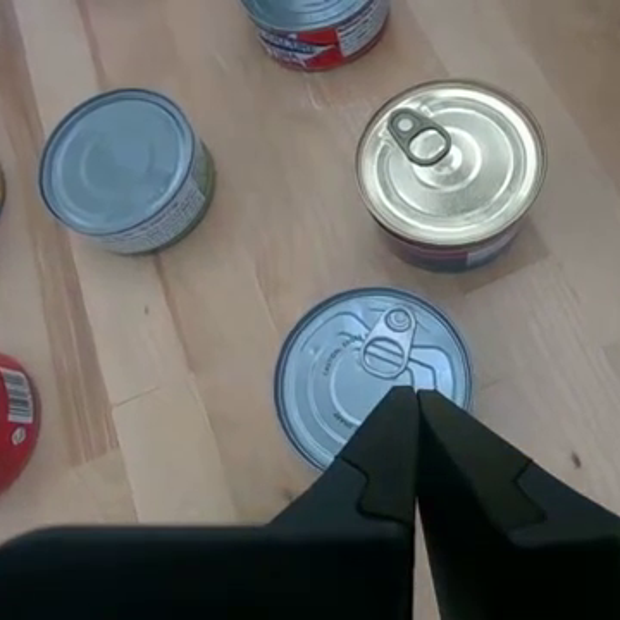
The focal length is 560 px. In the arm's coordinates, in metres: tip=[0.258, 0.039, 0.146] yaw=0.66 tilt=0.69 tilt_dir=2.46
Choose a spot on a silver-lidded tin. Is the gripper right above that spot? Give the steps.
Silver-lidded tin: pixel (374, 341)
Spot straight below the gripper: (456, 455)
Error right in the image: about -0.032 m
Error up in the image: about 0.047 m
Image right, in the arm's axes = (cos(yaw), sin(yaw)) = (cos(0.66), sin(0.66)) = (0.790, 0.613)
Image up, in the arm's axes = (-sin(yaw), cos(yaw)) = (-0.613, 0.790)
Move = error right * image right + error up * image up = -0.032 * (0.790, 0.613) + 0.047 * (-0.613, 0.790) = (-0.054, 0.018) m
New position = tip + move = (0.258, 0.039) + (-0.054, 0.018) = (0.204, 0.057) m
Distance to move = sqrt((-0.054)^2 + 0.018^2) = 0.057 m
Lined up (within 0.02 m)? 0.057 >= 0.02, so no
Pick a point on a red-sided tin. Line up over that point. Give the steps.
Red-sided tin: pixel (317, 33)
Spot straight below the gripper: (456, 455)
Error right in the image: about -0.062 m
Error up in the image: about 0.222 m
Image right, in the arm's axes = (cos(yaw), sin(yaw)) = (cos(0.66), sin(0.66)) = (0.790, 0.613)
Image up, in the arm's axes = (-sin(yaw), cos(yaw)) = (-0.613, 0.790)
Move = error right * image right + error up * image up = -0.062 * (0.790, 0.613) + 0.222 * (-0.613, 0.790) = (-0.185, 0.137) m
New position = tip + move = (0.258, 0.039) + (-0.185, 0.137) = (0.073, 0.176) m
Distance to move = sqrt((-0.185)^2 + 0.137^2) = 0.230 m
Lined up before the move (within 0.02 m)? 0.230 >= 0.02, so no
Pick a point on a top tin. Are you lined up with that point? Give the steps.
Top tin: pixel (452, 148)
Spot straight below the gripper: (456, 455)
Error right in the image: about 0.007 m
Error up in the image: about 0.135 m
Image right, in the arm's axes = (cos(yaw), sin(yaw)) = (cos(0.66), sin(0.66)) = (0.790, 0.613)
Image up, in the arm's axes = (-sin(yaw), cos(yaw)) = (-0.613, 0.790)
Move = error right * image right + error up * image up = 0.007 * (0.790, 0.613) + 0.135 * (-0.613, 0.790) = (-0.077, 0.111) m
New position = tip + move = (0.258, 0.039) + (-0.077, 0.111) = (0.181, 0.150) m
Distance to move = sqrt((-0.077)^2 + 0.111^2) = 0.135 m
Lined up (within 0.02 m)? 0.135 >= 0.02, so no
